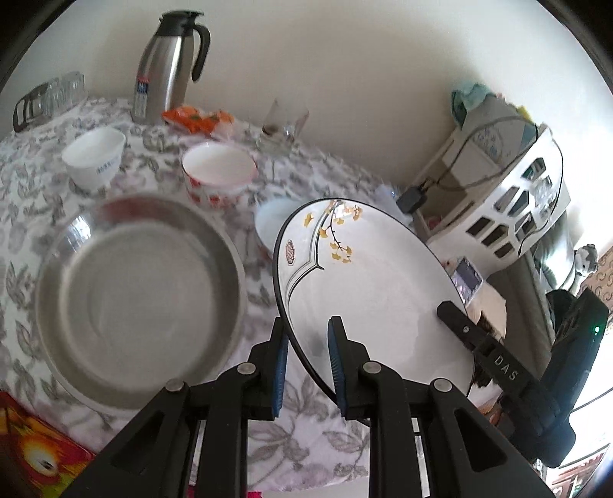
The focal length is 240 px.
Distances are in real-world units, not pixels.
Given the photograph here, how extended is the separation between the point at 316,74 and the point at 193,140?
338mm

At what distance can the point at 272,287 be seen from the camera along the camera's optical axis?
305 millimetres

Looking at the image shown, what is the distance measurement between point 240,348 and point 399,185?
27.60 inches

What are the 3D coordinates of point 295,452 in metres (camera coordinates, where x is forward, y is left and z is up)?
(0.199, 0.011, -0.208)

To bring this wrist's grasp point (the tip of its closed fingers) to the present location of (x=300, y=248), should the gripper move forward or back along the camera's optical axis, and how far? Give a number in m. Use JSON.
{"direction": "forward", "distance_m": 0.026}

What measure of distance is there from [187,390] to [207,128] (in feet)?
1.604

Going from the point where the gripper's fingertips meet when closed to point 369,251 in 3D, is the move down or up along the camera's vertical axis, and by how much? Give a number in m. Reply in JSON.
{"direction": "up", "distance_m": 0.045}

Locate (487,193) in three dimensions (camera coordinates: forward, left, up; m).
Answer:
(0.381, -0.395, 0.152)

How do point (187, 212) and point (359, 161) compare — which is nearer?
point (187, 212)

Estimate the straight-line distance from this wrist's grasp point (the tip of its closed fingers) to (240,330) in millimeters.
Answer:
90

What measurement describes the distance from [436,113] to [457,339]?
650mm

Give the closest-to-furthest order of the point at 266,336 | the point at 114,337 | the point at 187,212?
the point at 114,337, the point at 187,212, the point at 266,336

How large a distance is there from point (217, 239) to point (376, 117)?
21.99 inches

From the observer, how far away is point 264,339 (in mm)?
263

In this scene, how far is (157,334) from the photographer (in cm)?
18.9

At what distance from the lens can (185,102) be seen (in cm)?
46.3

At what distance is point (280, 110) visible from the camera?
0.396m

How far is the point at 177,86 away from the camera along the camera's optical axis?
0.340 meters

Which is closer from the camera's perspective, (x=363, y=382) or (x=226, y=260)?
(x=363, y=382)

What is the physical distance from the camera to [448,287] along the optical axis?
0.645ft

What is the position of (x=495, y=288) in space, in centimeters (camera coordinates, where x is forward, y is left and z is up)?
(61.6, -66.0, -8.6)

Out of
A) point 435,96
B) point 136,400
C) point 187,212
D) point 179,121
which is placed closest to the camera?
point 136,400

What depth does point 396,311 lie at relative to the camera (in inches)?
7.15

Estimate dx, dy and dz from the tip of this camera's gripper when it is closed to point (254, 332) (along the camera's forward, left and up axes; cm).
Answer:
(13.2, 5.8, -4.6)

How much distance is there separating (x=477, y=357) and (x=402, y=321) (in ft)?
0.234

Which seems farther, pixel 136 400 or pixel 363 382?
pixel 136 400

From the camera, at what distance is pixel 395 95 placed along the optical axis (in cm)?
47.8
